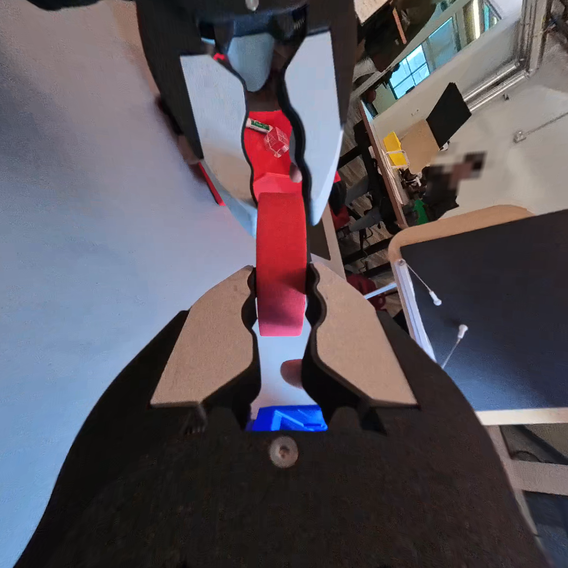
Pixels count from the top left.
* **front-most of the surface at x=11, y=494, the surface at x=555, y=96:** the surface at x=11, y=494
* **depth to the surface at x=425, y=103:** 4248 millimetres
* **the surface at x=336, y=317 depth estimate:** 90 millimetres
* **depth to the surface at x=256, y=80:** 141 millimetres
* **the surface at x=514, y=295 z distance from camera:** 378 millimetres
